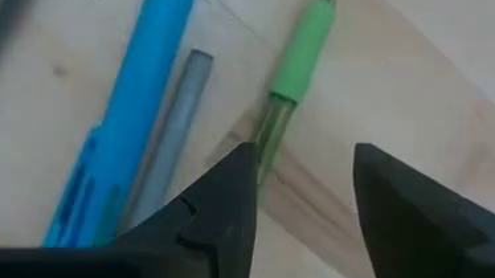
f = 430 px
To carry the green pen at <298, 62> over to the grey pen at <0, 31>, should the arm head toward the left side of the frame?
Yes.
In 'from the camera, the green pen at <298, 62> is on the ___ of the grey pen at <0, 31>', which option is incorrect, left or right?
Left.
